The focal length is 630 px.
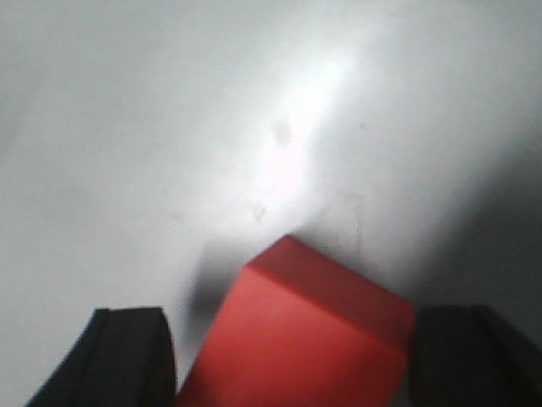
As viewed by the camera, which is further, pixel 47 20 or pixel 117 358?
pixel 47 20

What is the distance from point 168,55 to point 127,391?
3.57 inches

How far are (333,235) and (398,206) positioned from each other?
0.65 inches

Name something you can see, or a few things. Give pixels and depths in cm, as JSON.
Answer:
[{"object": "red block", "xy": [295, 387], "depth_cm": 11.2}]

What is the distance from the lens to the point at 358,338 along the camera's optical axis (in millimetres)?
108

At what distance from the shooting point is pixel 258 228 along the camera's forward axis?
0.500 ft

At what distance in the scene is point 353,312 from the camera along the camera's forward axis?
0.382ft

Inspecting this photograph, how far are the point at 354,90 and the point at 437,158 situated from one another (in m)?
0.024

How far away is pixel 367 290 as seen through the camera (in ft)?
0.449

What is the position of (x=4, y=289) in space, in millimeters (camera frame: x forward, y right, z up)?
(173, -71, -23)

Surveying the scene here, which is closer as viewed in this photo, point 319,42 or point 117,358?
point 117,358

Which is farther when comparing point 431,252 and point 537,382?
point 431,252

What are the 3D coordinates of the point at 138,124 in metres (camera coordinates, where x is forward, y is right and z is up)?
(0.158, -0.033, 0.020)

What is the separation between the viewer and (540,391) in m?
0.084

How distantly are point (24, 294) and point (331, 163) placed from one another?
9.0cm

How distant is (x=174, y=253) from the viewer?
0.521 ft

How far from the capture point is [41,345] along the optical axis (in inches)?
6.77

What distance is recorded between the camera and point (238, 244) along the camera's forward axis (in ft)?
0.506
